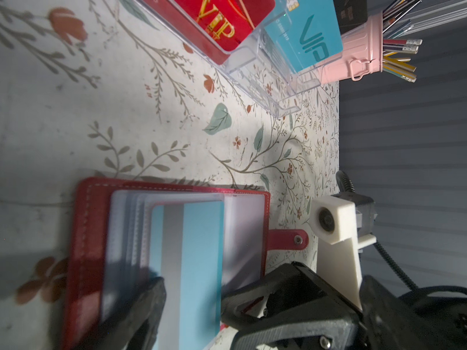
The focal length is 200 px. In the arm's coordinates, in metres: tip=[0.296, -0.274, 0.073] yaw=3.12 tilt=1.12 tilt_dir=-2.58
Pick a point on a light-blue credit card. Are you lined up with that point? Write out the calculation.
Light-blue credit card: pixel (198, 242)
Going straight down, the gripper lands at: (192, 269)
Offset right in the image: about 0.004 m
Offset up in the image: about 0.014 m
Image right, in the arm's axes = (cos(yaw), sin(yaw)) = (cos(3.12), sin(3.12)) = (-1.000, 0.022)
Image up, in the arm's axes = (-sin(yaw), cos(yaw)) = (-0.022, -1.000)
Move = offset right * image right + offset up * image up = 0.004 * (-1.000, 0.022) + 0.014 * (-0.022, -1.000) = (-0.004, -0.014) m
New position = tip + move = (0.296, -0.274) + (-0.004, -0.014) = (0.292, -0.288) m
Distance to move = sqrt((-0.004)^2 + (-0.014)^2) = 0.015 m
Lined up (within 0.02 m)? 0.015 < 0.02, so yes
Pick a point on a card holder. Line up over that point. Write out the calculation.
Card holder: pixel (86, 231)
Going straight down, the gripper lands at: (192, 269)
Offset right in the image: about -0.049 m
Offset up in the image: about 0.029 m
Image right, in the arm's axes = (cos(yaw), sin(yaw)) = (cos(3.12), sin(3.12)) = (-1.000, 0.022)
Image up, in the arm's axes = (-sin(yaw), cos(yaw)) = (-0.022, -1.000)
Move = offset right * image right + offset up * image up = -0.049 * (-1.000, 0.022) + 0.029 * (-0.022, -1.000) = (0.048, -0.030) m
New position = tip + move = (0.296, -0.274) + (0.048, -0.030) = (0.344, -0.304) m
Distance to move = sqrt(0.048^2 + (-0.030)^2) = 0.057 m
Lined up already (within 0.02 m)? 0.057 >= 0.02, so no
